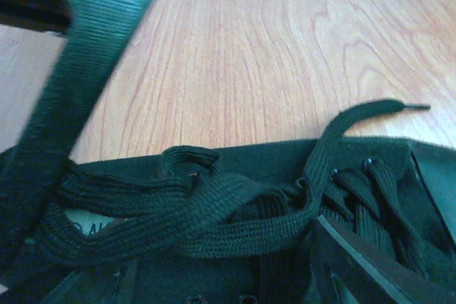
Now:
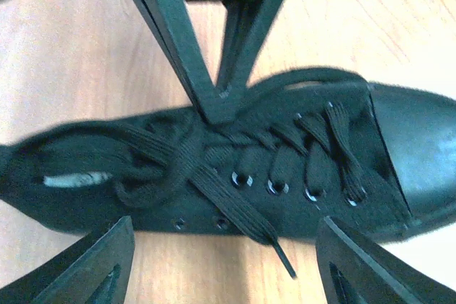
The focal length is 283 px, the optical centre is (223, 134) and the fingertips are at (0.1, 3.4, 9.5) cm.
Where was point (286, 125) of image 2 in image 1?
[325, 183]
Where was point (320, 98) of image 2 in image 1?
[355, 152]
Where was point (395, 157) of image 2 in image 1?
[453, 229]
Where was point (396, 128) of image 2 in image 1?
[447, 194]
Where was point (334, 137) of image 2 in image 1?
[384, 201]
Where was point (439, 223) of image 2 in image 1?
out of view
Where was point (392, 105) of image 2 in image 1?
[438, 167]
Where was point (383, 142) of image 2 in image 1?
[437, 210]
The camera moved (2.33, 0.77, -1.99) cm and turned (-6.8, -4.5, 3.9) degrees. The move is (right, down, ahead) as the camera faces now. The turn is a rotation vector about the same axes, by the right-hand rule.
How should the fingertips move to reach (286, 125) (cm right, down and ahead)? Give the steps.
In image 1: (325, 183)
Lens distortion: small
With the camera's turn undone = (325, 183) rotated by (6.8, 4.5, -3.9) degrees = (352, 142)
Shift in x = 352 - 286 = 66 px
Pixels from centre = 352 - 223 = 129 px
Depth = (focal length * move right - pixels from centre * move ahead) / shift = (283 * 2.33 - 129 * (-1.99)) / 66 = (659.39 - (-256.71)) / 66 = 916.1 / 66 = 13.9 cm
Right of the camera = (x - centre x) * depth / focal length = (286 - 223) * 13.9 / 283 = 3.1 cm
Down from the camera = (y - centre y) * depth / focal length = (125 - 134) * 13.9 / 283 = -0.4 cm
Offset = (right, down, depth) - fingertips = (3.1, -0.4, 13.9) - (0.1, 3.4, 9.5) = (3.0, -3.8, 4.4) cm
Between the fingers? no
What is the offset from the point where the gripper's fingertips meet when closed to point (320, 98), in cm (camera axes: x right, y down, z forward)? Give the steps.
In image 1: (355, 152)
Lens distortion: small
With the camera's turn undone = (355, 152) rotated by (6.8, 4.5, -3.9) degrees = (383, 108)
Shift in x = 383 - 320 = 63 px
Pixels from centre = 383 - 223 = 160 px
Depth = (focal length * move right - pixels from centre * move ahead) / shift = (283 * 2.33 - 160 * (-1.99)) / 63 = (659.39 - (-318.4)) / 63 = 977.79 / 63 = 15.5 cm
Right of the camera = (x - centre x) * depth / focal length = (320 - 223) * 15.5 / 283 = 5.3 cm
Down from the camera = (y - centre y) * depth / focal length = (98 - 134) * 15.5 / 283 = -2.0 cm
Offset = (right, down, depth) - fingertips = (5.3, -2.0, 15.5) - (0.1, 3.4, 9.5) = (5.2, -5.4, 6.0) cm
Between the fingers? no
